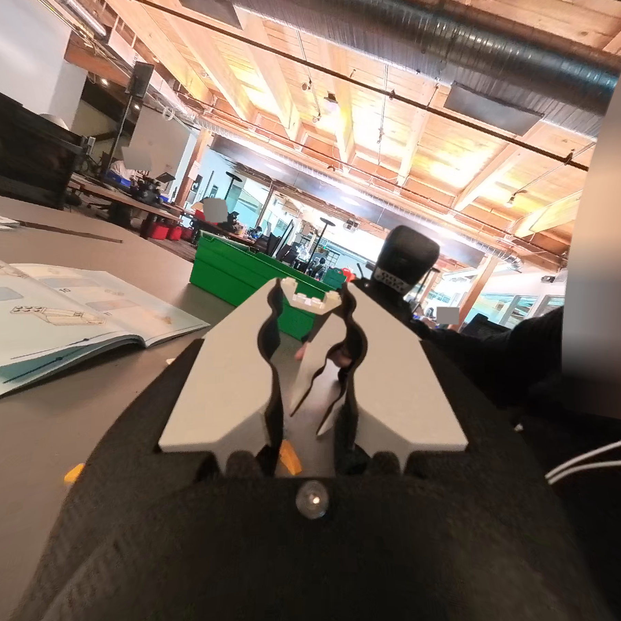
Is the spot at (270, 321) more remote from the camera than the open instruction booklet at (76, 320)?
No.
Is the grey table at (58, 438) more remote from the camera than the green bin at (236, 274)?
No.
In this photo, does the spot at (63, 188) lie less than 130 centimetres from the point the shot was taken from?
No.
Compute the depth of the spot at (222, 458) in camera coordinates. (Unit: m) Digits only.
0.06
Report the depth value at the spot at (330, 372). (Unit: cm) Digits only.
44
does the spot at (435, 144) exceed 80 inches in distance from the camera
Yes.
